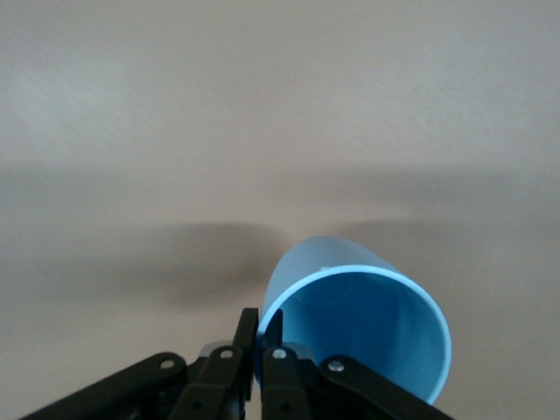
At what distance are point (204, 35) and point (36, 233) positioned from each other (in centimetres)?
21.6

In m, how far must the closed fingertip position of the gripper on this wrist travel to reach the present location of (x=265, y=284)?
0.151

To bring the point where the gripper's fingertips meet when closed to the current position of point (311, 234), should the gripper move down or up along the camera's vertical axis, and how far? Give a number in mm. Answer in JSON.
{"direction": "up", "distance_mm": 44}

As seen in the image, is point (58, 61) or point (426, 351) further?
point (58, 61)

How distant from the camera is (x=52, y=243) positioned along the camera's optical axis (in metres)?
0.288

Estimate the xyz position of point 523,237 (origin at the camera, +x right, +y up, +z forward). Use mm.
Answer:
(238, -23, 331)

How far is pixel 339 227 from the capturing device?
31.1cm

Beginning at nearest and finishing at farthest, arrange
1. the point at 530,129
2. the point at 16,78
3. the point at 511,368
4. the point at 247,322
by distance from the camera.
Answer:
the point at 247,322
the point at 16,78
the point at 530,129
the point at 511,368

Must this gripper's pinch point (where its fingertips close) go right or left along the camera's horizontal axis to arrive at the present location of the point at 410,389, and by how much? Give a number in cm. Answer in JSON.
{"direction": "right", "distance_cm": 6.8}

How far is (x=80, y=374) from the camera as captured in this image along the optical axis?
317mm

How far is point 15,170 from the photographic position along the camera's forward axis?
272mm

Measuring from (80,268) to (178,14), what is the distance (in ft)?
0.743

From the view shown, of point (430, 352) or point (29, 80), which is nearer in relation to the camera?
point (430, 352)

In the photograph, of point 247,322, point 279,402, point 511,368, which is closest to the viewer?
point 279,402

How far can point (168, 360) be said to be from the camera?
4.48 inches

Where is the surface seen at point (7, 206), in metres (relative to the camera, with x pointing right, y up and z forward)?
(-0.227, 0.006, 0.278)

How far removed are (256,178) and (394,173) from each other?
12.3 centimetres

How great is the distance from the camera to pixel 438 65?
28.8 cm

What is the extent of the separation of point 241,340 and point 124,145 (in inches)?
8.34

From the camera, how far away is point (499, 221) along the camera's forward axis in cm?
32.5

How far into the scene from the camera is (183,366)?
0.114 metres

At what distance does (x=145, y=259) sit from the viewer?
299 mm

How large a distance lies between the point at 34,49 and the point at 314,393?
0.307m

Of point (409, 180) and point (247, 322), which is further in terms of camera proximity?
point (409, 180)

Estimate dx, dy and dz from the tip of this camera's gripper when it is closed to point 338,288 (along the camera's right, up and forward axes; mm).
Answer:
(53, 5, 95)

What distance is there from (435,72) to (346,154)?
0.103m

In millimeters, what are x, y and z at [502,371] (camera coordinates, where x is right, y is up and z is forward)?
(238, -170, 363)
